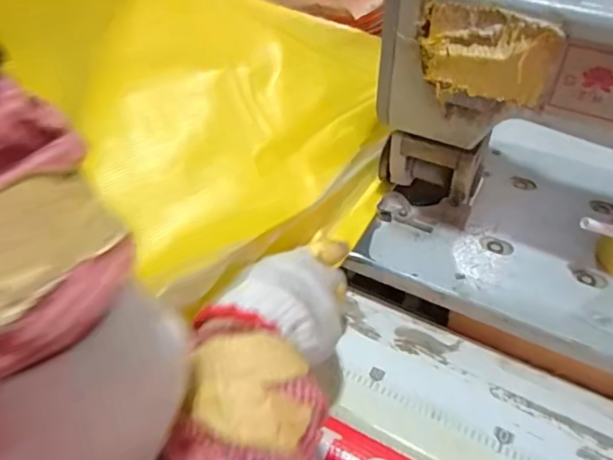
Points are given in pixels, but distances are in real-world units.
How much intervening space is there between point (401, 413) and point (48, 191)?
0.975 feet

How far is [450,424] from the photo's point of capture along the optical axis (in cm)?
35.7

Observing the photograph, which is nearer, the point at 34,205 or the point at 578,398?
the point at 34,205

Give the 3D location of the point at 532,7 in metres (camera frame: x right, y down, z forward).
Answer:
(0.135, -0.133, 0.289)

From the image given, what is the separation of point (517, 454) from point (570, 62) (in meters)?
0.26

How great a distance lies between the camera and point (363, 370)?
38.9 centimetres

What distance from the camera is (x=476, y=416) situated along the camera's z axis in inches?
14.18

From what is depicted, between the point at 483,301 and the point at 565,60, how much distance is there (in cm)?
17.8

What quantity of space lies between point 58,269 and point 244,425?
12.9 centimetres

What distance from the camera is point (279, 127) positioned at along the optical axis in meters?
0.46

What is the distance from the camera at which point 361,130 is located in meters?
0.46

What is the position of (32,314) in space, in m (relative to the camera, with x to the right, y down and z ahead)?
(-0.072, 0.022, 0.136)

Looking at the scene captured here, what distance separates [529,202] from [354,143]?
0.582 feet

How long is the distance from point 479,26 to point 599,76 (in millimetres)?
79

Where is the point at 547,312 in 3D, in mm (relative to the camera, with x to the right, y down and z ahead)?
(181, 62, 361)

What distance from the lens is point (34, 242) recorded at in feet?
0.47

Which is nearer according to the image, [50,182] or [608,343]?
[50,182]

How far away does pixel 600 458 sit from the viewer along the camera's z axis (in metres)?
0.34

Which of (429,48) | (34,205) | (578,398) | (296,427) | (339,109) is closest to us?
(34,205)

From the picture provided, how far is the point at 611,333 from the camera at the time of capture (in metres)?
0.35

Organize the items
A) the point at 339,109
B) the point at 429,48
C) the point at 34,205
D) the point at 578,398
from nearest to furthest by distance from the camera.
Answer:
the point at 34,205 → the point at 429,48 → the point at 578,398 → the point at 339,109

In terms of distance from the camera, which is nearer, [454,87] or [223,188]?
[454,87]

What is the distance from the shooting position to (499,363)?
0.39 m
